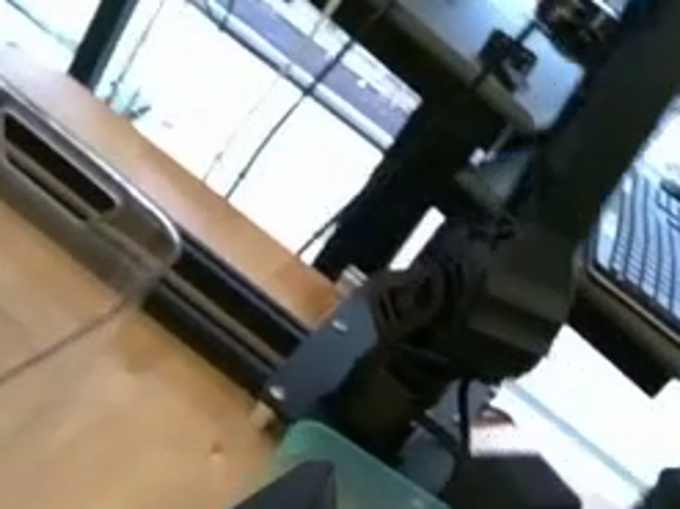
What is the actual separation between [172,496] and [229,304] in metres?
0.164

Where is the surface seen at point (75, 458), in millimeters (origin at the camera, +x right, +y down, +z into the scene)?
(-130, 102, 445)

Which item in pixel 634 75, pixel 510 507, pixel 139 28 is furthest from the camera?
pixel 139 28

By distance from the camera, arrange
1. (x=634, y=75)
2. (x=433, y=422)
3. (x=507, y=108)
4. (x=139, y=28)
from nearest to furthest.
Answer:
(x=634, y=75) < (x=433, y=422) < (x=507, y=108) < (x=139, y=28)

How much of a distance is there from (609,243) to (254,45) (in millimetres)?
2280

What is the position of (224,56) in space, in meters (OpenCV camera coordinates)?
(-0.362, -0.626, 2.966)

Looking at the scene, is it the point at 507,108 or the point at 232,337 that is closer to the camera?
the point at 232,337

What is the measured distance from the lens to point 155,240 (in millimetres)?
564

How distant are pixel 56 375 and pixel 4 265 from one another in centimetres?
8.3

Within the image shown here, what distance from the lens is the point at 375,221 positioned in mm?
973

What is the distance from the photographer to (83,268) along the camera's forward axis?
1.840 feet

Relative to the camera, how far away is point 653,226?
3.354 feet

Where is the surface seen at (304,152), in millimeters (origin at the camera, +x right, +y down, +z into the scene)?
(-106, -312, 2855)

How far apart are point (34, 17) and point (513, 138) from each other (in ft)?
7.417

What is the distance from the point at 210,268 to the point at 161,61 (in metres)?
2.314

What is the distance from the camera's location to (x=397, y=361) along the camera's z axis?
0.519 meters

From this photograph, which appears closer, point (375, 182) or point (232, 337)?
point (232, 337)

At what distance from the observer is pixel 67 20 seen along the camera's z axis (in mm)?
2901

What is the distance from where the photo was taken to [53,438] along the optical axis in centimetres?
44.7

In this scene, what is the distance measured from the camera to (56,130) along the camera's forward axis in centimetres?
60.5

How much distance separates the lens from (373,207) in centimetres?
97.1

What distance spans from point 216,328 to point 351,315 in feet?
0.396

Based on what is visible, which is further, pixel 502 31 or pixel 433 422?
pixel 502 31
